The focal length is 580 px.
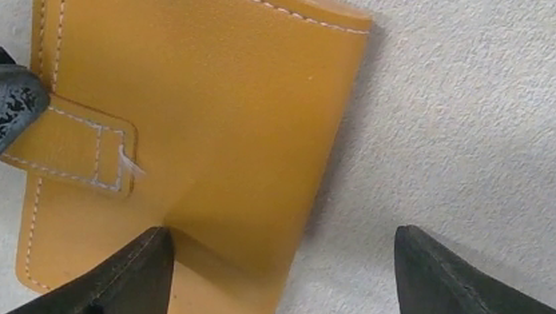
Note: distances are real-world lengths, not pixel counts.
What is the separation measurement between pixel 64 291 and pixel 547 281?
0.381 feet

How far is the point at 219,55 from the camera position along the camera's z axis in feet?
0.425

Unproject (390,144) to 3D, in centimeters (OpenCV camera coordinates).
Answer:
(2.8, -0.3, 14.4)

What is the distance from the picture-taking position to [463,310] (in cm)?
9.1

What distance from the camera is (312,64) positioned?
12.7cm

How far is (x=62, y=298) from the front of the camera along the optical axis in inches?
3.80

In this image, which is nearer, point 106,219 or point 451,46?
point 451,46

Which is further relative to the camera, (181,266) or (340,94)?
(181,266)

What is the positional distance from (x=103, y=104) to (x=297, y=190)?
0.050 meters

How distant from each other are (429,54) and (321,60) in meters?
0.027

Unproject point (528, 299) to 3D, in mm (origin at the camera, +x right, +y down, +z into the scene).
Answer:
(42, 24, 95)

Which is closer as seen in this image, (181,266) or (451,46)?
(451,46)

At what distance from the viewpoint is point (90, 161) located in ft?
0.477

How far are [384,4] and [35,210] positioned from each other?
0.343 feet

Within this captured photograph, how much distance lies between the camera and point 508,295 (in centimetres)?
9.6

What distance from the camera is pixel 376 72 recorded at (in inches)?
5.44

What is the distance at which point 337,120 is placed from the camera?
0.438 ft

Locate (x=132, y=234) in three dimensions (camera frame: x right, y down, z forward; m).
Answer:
(-0.038, 0.021, 0.153)

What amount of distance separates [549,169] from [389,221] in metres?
0.041

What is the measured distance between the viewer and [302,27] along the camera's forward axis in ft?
0.407

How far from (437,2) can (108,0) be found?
0.072 metres
